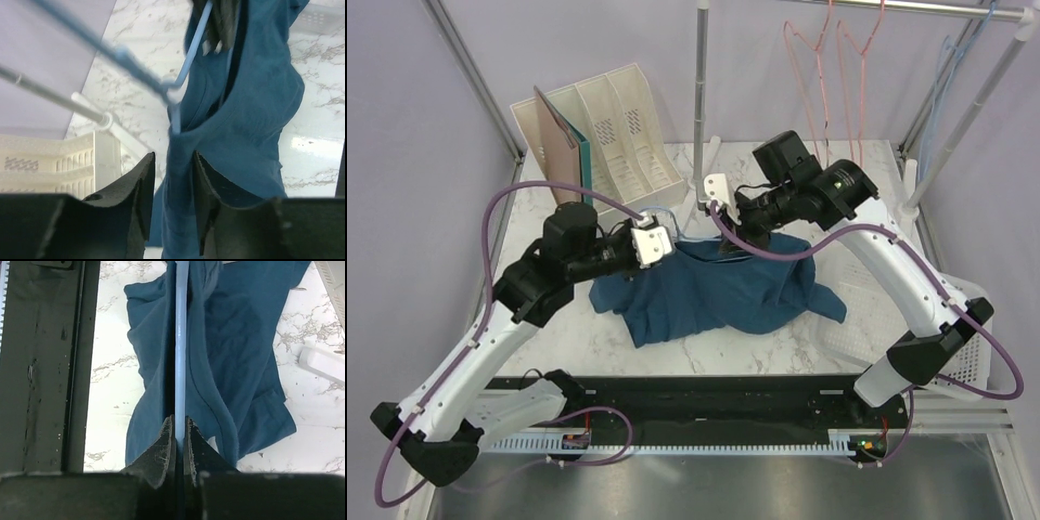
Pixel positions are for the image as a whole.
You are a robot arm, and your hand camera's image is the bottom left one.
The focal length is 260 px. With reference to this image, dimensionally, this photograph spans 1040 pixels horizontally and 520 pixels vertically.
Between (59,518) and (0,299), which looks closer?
(59,518)

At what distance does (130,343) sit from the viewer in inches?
17.72

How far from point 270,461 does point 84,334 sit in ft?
1.272

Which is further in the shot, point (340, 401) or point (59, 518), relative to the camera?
point (340, 401)

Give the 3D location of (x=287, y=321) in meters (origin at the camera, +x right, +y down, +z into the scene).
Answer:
(0.203, -0.122, 0.456)

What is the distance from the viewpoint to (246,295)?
43.6cm

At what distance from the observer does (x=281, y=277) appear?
1.453ft

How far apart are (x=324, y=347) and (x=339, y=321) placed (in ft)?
0.181

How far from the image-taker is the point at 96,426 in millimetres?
448

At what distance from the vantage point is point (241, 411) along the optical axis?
42.5 centimetres

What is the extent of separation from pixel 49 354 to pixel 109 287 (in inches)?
6.04

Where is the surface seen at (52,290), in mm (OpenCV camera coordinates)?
(-202, -170, 449)

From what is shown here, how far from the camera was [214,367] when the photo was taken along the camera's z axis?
44.5 centimetres

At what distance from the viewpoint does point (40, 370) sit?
445 mm

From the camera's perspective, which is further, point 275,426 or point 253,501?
point 275,426

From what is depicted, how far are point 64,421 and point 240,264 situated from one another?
40.5 cm

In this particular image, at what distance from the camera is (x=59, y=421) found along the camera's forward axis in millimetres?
446
